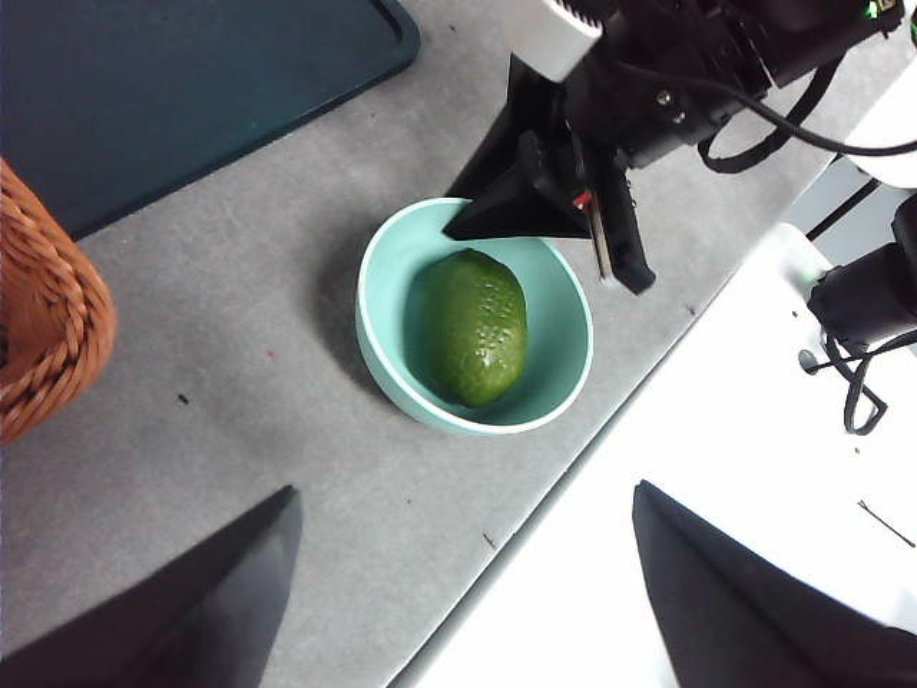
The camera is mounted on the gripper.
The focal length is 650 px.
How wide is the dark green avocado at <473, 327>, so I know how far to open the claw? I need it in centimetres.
5.1 cm
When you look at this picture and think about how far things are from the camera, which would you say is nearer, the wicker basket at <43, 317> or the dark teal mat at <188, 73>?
the wicker basket
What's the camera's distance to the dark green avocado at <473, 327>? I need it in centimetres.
31.2 cm
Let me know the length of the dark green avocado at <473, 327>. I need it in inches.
3.2 in
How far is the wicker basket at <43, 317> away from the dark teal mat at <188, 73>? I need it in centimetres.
17.1 cm
